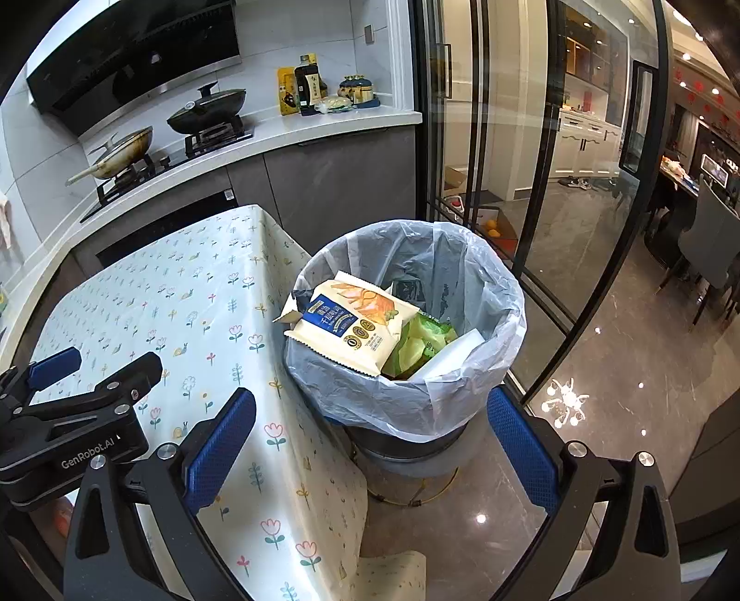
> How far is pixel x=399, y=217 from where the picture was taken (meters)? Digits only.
1.077
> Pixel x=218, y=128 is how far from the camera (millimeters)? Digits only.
816
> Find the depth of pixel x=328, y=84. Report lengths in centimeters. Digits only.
104.0
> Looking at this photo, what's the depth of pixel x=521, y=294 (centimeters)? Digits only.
26.6
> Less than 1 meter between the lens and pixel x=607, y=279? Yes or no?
yes
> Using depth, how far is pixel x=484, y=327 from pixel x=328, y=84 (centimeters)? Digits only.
135.4
